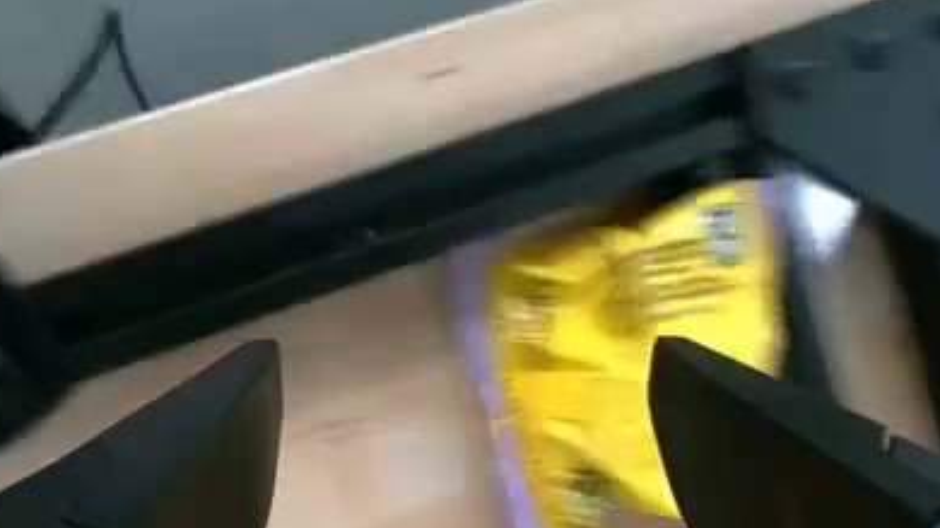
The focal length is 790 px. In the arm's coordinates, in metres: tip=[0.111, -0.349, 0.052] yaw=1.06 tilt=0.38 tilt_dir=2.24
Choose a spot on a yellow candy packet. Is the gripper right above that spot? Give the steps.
Yellow candy packet: pixel (594, 288)
Spot straight below the gripper: (412, 319)
Offset right in the picture: about 0.036 m
Offset up in the picture: about 0.008 m
Picture right, in the arm's axes = (cos(yaw), sin(yaw)) = (cos(1.06), sin(1.06)) = (0.489, 0.872)
Picture up, in the arm's axes = (-sin(yaw), cos(yaw)) = (-0.872, 0.489)
Move = offset right * picture right + offset up * picture up = 0.036 * (0.489, 0.872) + 0.008 * (-0.872, 0.489) = (0.011, 0.035) m
New position = tip + move = (0.111, -0.349) + (0.011, 0.035) = (0.122, -0.314) m
Distance to move = sqrt(0.011^2 + 0.035^2) = 0.037 m
Lined up (within 0.02 m)? 0.037 >= 0.02, so no
